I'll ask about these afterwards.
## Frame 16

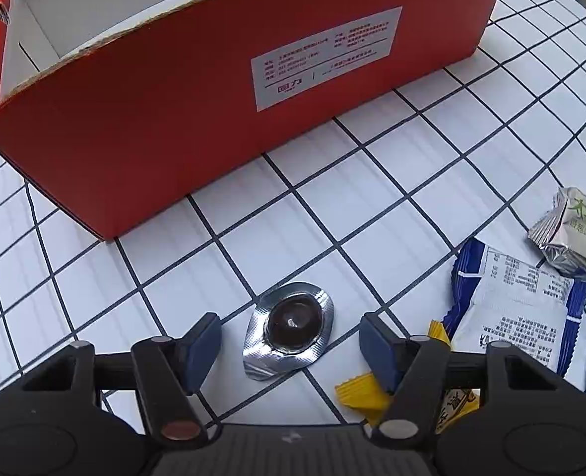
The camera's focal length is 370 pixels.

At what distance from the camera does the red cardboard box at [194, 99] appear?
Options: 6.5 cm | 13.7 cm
13.7 cm
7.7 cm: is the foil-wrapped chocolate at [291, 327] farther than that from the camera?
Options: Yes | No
Yes
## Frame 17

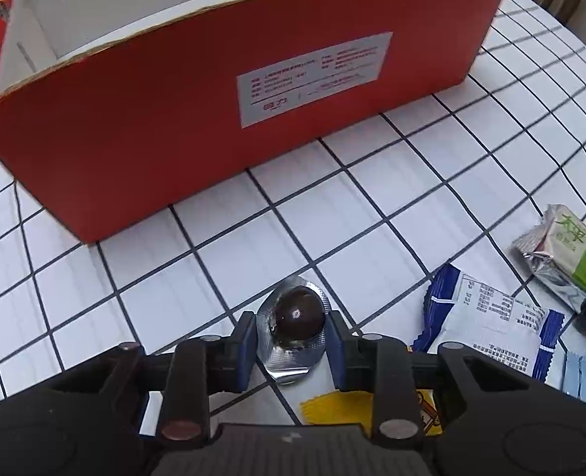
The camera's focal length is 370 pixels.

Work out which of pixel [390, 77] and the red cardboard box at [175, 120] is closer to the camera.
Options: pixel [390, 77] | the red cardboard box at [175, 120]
the red cardboard box at [175, 120]
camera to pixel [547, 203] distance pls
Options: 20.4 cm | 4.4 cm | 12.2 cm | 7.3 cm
20.4 cm
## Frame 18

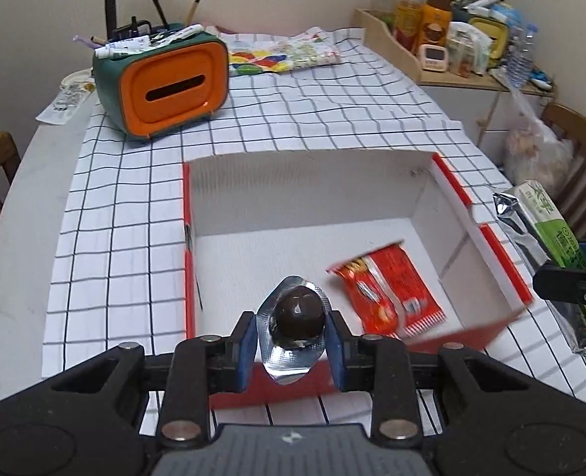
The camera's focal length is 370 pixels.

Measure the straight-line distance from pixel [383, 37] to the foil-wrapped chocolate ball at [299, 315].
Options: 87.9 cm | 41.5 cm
87.9 cm
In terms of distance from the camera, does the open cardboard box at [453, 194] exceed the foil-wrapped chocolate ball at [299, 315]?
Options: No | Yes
Yes
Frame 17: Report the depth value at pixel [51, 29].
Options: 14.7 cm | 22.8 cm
22.8 cm
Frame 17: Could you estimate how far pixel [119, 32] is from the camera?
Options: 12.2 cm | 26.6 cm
26.6 cm
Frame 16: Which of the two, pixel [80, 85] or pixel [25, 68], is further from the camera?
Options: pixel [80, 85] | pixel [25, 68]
pixel [25, 68]
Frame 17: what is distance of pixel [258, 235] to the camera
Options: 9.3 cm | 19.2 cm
19.2 cm
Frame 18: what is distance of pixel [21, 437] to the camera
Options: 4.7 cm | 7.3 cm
4.7 cm
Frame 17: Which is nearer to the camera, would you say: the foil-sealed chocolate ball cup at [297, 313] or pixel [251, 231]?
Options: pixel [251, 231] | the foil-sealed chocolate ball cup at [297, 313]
the foil-sealed chocolate ball cup at [297, 313]
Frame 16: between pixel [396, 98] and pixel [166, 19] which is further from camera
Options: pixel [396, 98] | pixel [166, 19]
pixel [396, 98]
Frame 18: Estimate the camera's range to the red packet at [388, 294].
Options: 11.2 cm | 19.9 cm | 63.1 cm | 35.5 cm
35.5 cm
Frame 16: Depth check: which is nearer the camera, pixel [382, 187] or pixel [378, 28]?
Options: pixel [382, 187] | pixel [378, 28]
pixel [378, 28]
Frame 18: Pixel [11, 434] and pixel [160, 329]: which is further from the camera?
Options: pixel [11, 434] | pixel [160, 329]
pixel [160, 329]
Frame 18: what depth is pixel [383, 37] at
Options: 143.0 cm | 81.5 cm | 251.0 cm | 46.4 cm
81.5 cm
